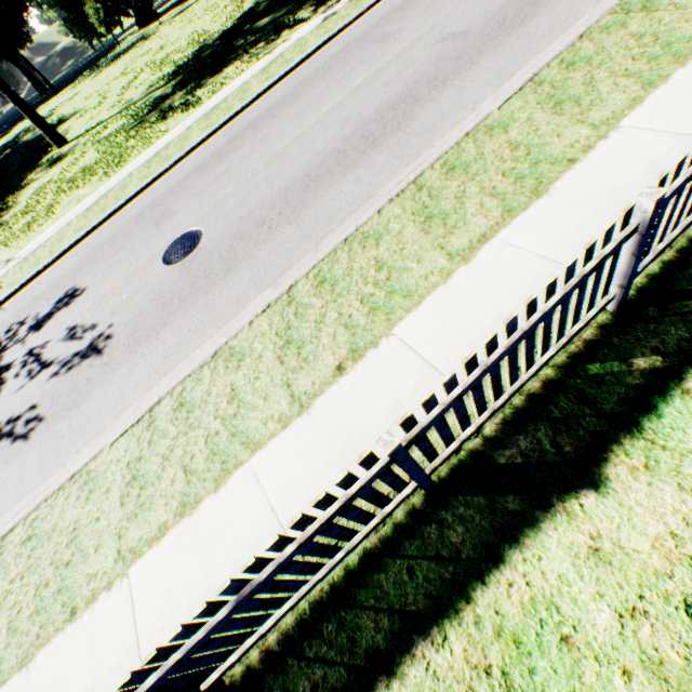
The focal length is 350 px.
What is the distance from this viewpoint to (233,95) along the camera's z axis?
12500 millimetres

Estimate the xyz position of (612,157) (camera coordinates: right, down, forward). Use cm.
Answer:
(326, -231, 424)

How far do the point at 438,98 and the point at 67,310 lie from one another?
9.67m

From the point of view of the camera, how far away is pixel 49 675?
3.57 meters

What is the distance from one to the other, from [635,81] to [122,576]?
901 cm

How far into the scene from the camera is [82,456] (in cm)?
537

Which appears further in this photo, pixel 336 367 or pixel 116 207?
pixel 116 207

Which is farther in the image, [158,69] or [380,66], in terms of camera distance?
[158,69]

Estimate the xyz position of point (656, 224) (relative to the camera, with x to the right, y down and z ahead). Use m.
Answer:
(2.60, -1.02, 2.90)

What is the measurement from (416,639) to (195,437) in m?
3.29

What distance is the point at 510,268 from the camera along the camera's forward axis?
13.0 feet

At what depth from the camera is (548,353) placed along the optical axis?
310cm

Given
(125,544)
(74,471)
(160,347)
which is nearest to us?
(125,544)

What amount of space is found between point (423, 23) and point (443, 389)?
1134 centimetres

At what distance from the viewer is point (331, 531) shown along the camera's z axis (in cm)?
258

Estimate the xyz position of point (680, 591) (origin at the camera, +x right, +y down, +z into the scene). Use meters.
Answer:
(2.19, 1.61, 2.26)

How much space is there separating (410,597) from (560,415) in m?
2.00

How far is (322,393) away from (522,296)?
2.46m

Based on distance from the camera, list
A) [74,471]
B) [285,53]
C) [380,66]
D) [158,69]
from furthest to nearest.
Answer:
[158,69], [285,53], [380,66], [74,471]

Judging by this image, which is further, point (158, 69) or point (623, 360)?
point (158, 69)

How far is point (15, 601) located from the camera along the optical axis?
4.24 m

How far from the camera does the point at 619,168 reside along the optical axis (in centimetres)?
412

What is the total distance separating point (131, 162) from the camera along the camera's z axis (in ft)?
43.2
